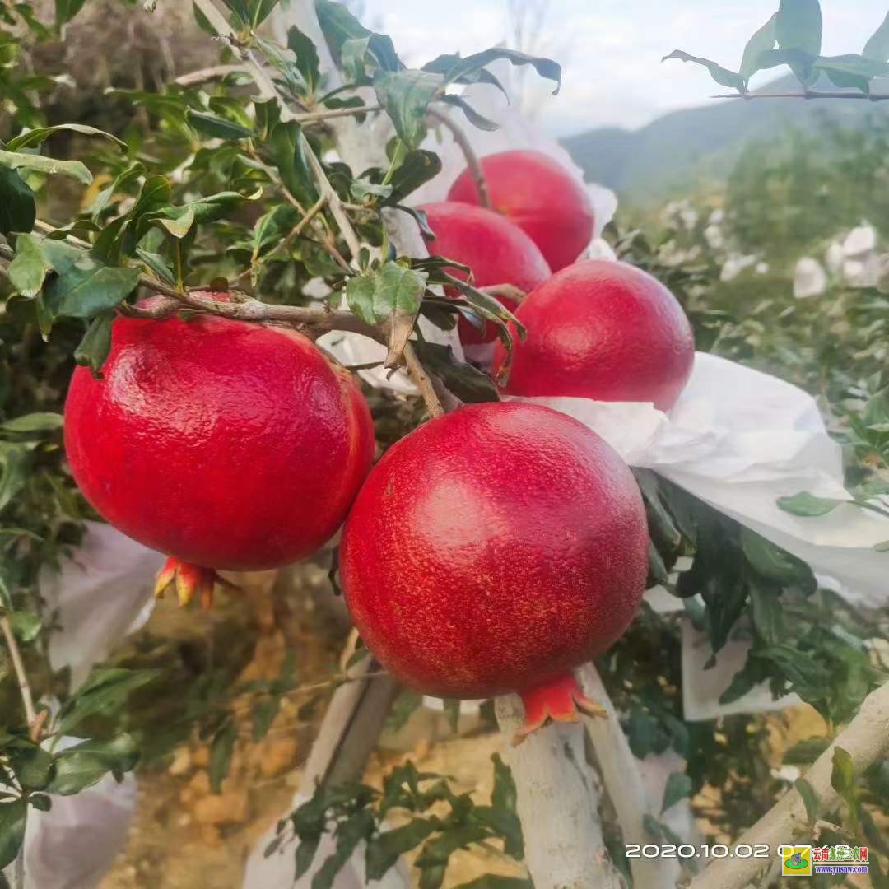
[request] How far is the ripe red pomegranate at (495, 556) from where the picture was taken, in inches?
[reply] Roughly 15.3 in
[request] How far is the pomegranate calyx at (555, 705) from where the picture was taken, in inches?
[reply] Roughly 16.6 in
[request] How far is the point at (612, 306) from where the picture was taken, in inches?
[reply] Roughly 19.0 in
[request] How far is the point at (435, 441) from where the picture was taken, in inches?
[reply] Roughly 16.2 in
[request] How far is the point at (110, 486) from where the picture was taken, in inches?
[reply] Roughly 16.1 in
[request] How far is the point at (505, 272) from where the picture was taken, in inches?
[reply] Roughly 21.5 in
